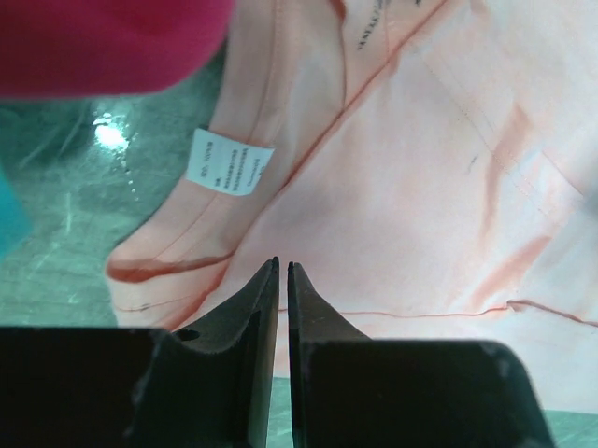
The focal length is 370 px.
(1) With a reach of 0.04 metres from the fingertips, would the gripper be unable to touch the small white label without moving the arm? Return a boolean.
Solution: True
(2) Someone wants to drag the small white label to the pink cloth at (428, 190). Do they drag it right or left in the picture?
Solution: right
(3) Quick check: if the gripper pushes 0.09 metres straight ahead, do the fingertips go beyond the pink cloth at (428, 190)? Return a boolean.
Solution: True
